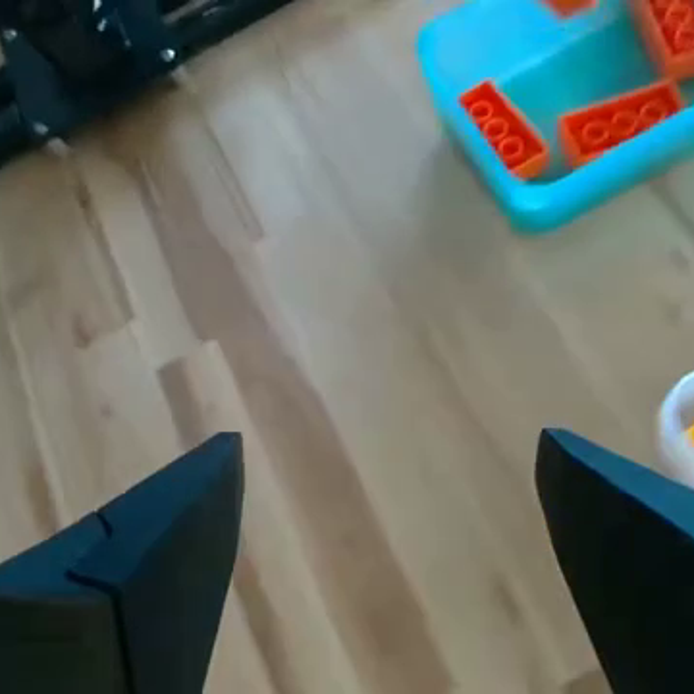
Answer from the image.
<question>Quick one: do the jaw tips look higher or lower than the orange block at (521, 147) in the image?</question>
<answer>Lower.</answer>
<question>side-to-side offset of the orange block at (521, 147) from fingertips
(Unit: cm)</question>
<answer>9.3 cm to the right.</answer>
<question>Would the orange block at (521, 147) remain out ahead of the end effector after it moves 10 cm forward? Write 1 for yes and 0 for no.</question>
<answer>1</answer>
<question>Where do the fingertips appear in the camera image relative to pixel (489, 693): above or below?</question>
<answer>Above.</answer>
